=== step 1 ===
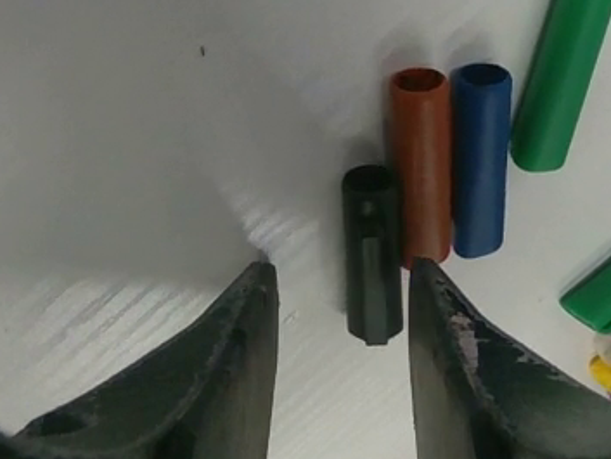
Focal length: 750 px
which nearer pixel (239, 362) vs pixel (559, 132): Pixel (239, 362).
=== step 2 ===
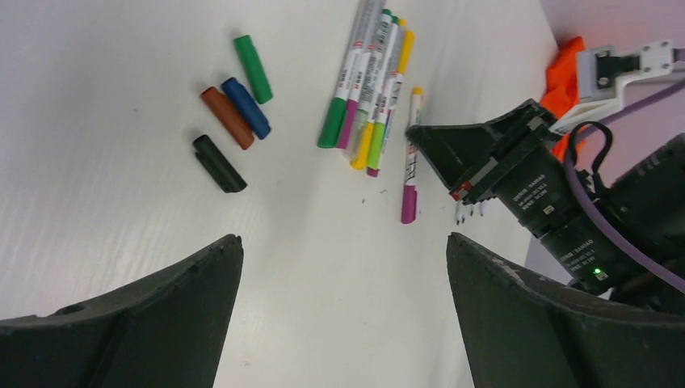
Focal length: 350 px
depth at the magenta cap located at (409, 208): 372 millimeters.
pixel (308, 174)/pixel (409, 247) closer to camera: Pixel (308, 174).
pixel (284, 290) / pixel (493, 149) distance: 206 millimeters.
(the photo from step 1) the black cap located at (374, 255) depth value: 148 millimeters.
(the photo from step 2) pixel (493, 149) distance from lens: 289 millimeters.
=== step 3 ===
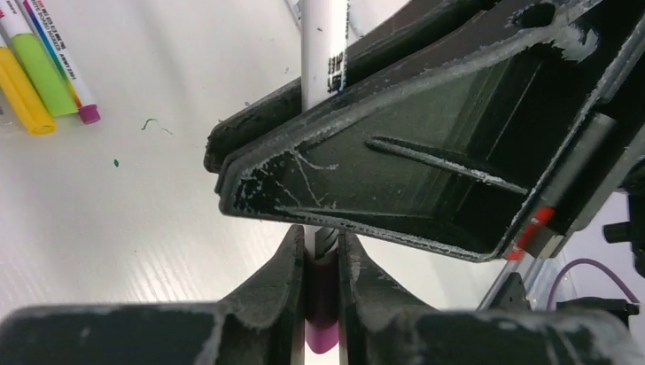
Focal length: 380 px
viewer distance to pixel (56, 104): 188 millimeters.
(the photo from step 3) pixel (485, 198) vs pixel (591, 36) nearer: Pixel (591, 36).
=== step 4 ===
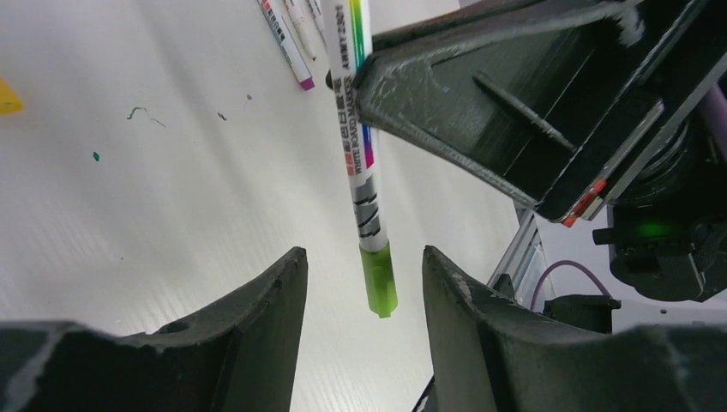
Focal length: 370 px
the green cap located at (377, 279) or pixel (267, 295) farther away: The green cap located at (377, 279).
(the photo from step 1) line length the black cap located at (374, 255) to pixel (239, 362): 55 millimeters.
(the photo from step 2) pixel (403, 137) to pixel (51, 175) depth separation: 194 millimeters.
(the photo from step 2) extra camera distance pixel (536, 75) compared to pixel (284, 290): 327 millimeters.
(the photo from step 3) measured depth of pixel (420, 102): 90 millimeters.
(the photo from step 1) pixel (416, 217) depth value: 148 millimeters.
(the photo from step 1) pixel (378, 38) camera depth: 130 millimeters.
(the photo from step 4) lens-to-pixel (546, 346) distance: 44 millimeters.
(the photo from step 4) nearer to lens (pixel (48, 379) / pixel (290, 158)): Pixel (48, 379).
